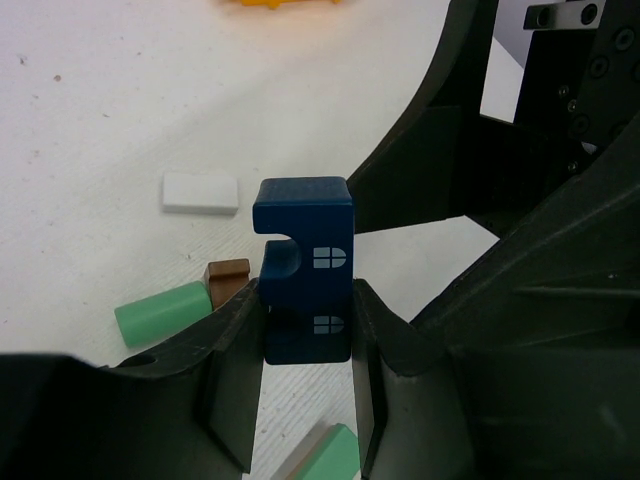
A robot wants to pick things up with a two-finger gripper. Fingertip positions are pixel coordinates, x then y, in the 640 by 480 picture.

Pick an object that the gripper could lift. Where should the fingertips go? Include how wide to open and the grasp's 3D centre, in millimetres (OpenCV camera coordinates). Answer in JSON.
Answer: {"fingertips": [[200, 167], [201, 224]], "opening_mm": 53, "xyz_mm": [-104, -39, 324]}

